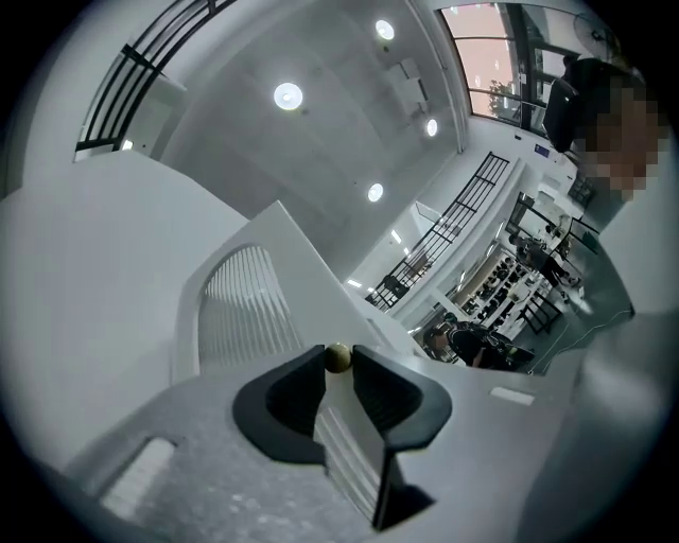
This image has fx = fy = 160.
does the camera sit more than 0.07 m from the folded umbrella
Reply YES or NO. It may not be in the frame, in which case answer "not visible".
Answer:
not visible
Compute the depth of the spot at pixel (x=224, y=187) in camera coordinates. Tell me briefly.
Answer:
That's 3.28 m.
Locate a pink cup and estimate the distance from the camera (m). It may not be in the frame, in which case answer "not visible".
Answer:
not visible
Is the spot at pixel (x=350, y=226) more distant from the camera than 2.5 m? Reply YES or NO.
Answer:
YES
Find the small brass knob. Give the pixel, then the depth in m. It may not be in the frame, in which case answer "not visible".
Answer:
(x=337, y=358), 0.10 m
